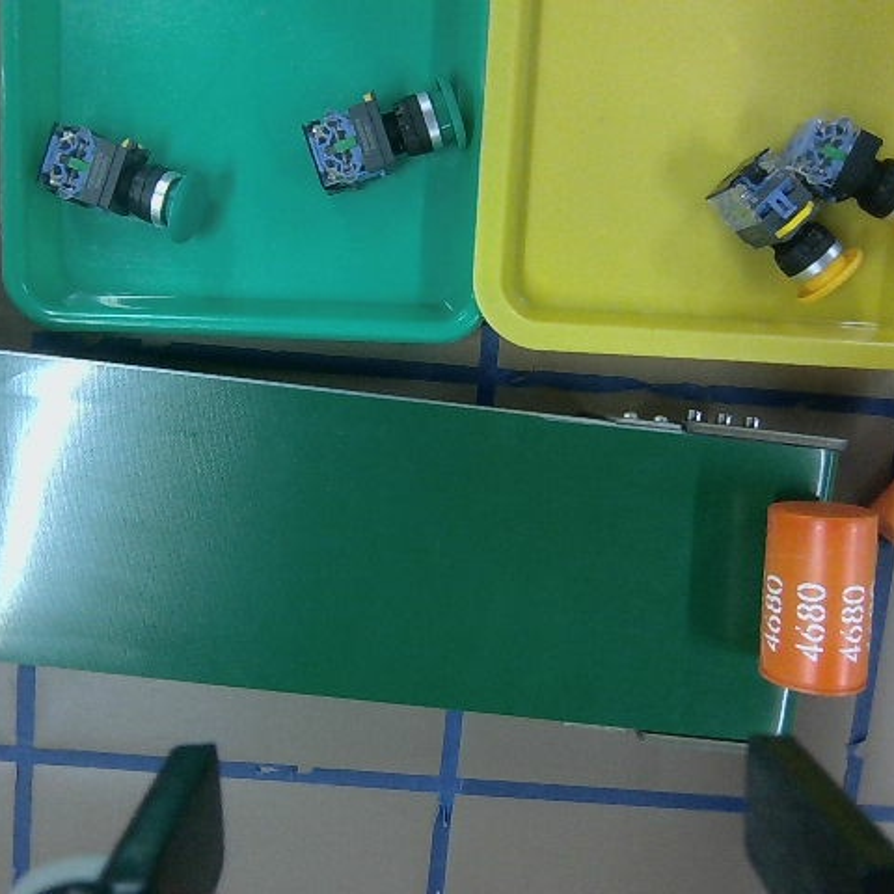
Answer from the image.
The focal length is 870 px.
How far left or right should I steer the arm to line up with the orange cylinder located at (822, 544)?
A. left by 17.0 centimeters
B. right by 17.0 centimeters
B. right by 17.0 centimeters
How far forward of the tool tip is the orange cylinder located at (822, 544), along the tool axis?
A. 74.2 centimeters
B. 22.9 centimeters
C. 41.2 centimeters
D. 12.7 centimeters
B. 22.9 centimeters
